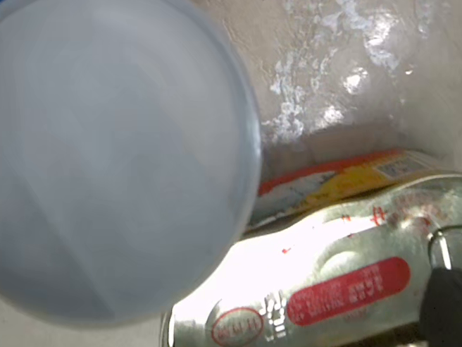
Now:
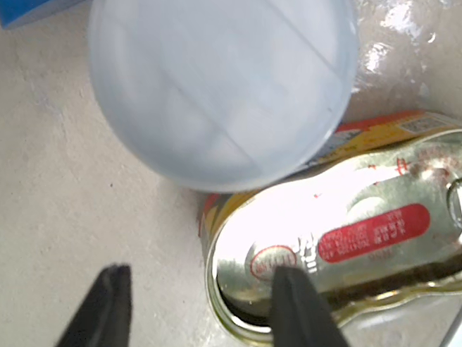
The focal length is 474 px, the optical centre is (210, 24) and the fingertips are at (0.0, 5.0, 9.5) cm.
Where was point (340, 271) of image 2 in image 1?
[312, 334]
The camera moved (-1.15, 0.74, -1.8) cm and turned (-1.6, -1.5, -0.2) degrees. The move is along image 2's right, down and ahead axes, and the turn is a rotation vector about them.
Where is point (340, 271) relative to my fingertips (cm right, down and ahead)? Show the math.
In image 1: (312, 334)
Lens distortion: small
Corrected for the turn = (312, 334) rotated by (1.6, 1.5, 0.2) degrees = (322, 318)
Shift in y = 318 − 271 = 47 px
Pixels from centre = 318 − 24 = 294 px
Depth = (focal length × move down − pixels from centre × move ahead) / shift = (474 × 0.74 − 294 × (-1.8)) / 47 = (350.76 − (-529.2)) / 47 = 879.96 / 47 = 18.7 cm
Right of the camera ≈ 5.2 cm
Down from the camera ≈ 9.1 cm
Offset = (right, down, depth) − fingertips = (5.2, 9.1, 18.7) − (0.0, 5.0, 9.5) = (5.2, 4.1, 9.2) cm
If I closed now, would that point be between the fingertips? no
